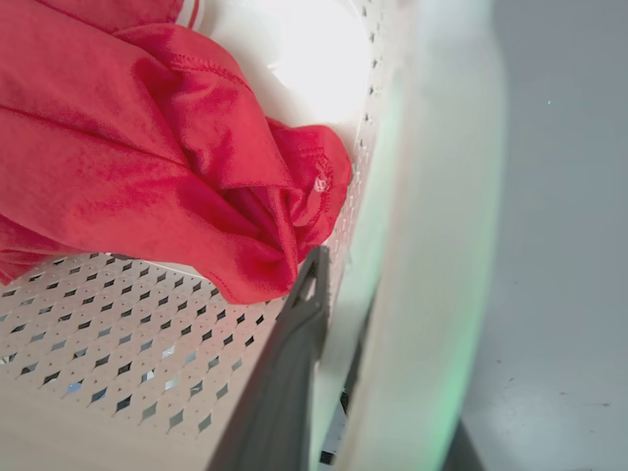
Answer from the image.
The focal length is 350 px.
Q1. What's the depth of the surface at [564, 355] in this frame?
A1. 18.4 in.

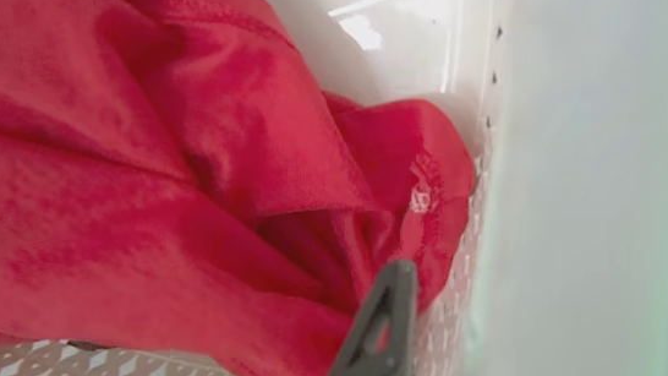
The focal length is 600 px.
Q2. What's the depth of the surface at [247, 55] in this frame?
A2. 7.4 in.

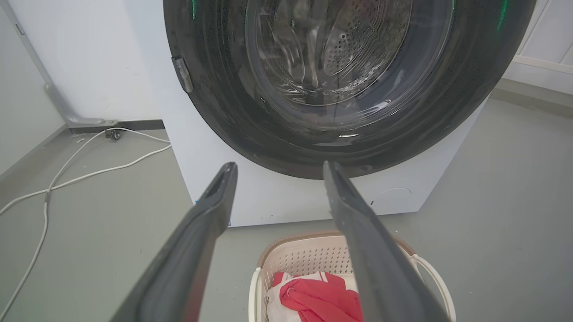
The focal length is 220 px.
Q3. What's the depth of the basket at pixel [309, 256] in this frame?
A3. 18.5 in.

